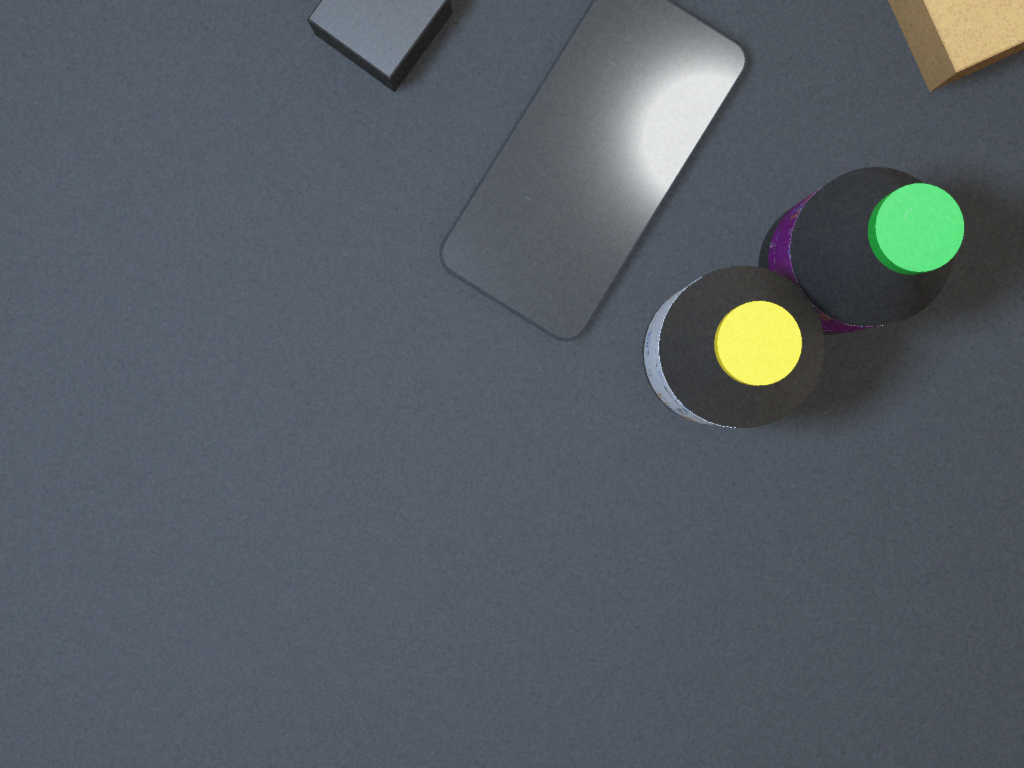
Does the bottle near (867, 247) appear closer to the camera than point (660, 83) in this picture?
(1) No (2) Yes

2

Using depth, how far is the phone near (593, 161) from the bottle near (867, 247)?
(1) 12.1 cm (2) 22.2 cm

2

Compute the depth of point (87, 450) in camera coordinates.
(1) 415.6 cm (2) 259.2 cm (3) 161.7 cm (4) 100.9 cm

4

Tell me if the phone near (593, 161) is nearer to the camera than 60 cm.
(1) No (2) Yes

1

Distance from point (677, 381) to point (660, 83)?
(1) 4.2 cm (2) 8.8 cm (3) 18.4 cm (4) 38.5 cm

3

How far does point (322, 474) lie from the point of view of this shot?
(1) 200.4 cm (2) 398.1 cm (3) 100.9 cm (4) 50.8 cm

3

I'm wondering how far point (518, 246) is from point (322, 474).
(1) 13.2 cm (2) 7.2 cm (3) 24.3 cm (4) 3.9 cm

1

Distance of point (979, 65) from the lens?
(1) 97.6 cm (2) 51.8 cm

1

